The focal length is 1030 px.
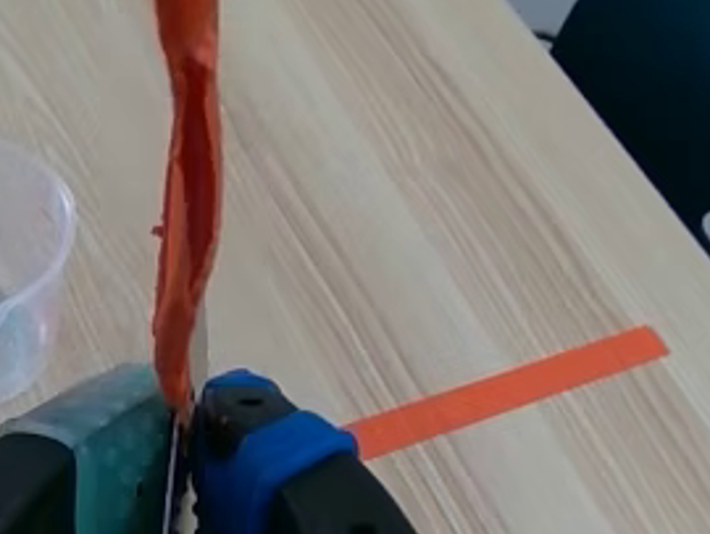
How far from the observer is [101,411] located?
0.11 metres

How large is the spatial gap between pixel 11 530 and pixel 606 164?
56.2 cm

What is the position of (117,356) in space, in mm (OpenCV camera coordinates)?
(-109, 41, 465)

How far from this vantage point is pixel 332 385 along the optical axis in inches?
18.92

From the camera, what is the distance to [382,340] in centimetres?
50.2

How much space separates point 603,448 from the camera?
491mm

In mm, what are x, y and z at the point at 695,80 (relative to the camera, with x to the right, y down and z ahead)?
(229, -124, 729)

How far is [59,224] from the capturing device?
16.17 inches

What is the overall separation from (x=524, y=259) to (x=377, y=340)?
10.2 centimetres

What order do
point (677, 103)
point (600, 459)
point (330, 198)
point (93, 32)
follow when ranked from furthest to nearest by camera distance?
point (677, 103) > point (93, 32) > point (330, 198) > point (600, 459)

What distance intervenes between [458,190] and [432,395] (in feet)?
0.44

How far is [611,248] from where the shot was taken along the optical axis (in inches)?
22.54

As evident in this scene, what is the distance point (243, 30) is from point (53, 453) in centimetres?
54.7

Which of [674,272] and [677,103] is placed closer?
[674,272]

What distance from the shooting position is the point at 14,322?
379mm

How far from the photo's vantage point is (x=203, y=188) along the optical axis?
0.10m

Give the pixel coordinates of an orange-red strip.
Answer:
(185, 24)

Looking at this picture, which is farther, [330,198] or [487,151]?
[487,151]
